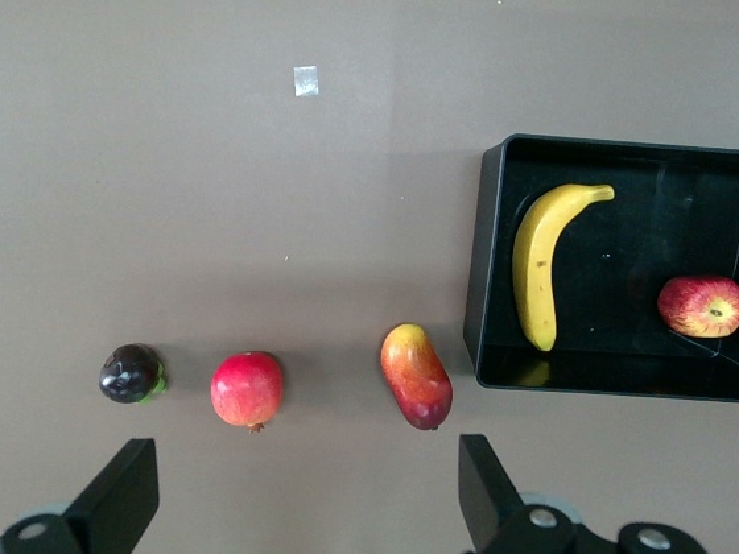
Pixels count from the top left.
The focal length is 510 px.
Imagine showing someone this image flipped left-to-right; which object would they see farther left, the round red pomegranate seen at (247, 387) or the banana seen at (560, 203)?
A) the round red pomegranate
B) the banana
B)
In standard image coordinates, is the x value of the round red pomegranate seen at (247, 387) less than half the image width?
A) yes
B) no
A)
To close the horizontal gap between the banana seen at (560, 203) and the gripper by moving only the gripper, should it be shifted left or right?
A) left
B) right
B)
